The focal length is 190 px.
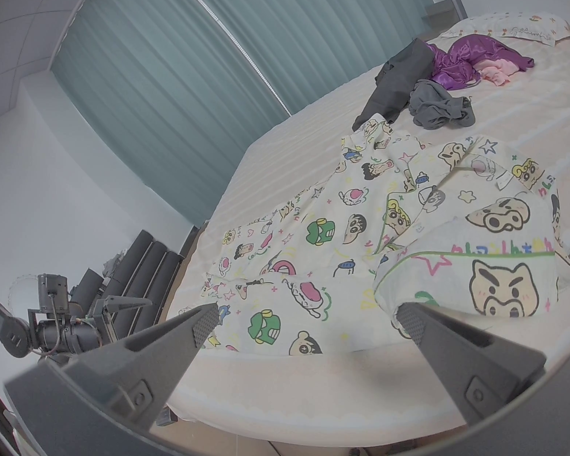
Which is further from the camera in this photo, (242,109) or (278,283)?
(242,109)

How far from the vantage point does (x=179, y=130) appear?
4.944 ft

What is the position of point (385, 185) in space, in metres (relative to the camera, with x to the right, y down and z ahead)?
(0.160, -0.066, 0.270)

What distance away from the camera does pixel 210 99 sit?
132.0cm

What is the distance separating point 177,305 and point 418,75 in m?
0.86

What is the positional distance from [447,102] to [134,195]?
94.92 inches

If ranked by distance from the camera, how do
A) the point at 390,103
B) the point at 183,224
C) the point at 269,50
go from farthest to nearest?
the point at 183,224 > the point at 269,50 > the point at 390,103

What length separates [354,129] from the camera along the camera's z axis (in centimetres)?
43.4

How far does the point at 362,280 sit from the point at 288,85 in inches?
60.94

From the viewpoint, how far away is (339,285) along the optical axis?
0.20 m

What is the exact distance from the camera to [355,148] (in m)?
0.37

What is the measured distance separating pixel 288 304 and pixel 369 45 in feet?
5.71

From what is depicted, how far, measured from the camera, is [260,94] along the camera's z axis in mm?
1285

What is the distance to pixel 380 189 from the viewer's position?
0.881 feet

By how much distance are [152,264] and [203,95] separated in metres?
1.60

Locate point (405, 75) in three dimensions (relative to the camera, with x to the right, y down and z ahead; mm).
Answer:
(284, -364, 312)

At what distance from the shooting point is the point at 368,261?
19.7 cm

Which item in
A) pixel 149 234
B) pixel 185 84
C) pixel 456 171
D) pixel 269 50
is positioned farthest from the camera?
pixel 149 234

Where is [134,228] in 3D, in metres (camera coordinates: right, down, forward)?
(-1.505, 0.035, 1.623)

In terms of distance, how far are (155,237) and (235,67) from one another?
5.796 ft

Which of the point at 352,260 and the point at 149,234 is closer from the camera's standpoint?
the point at 352,260

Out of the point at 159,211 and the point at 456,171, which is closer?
the point at 456,171

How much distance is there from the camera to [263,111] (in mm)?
1378
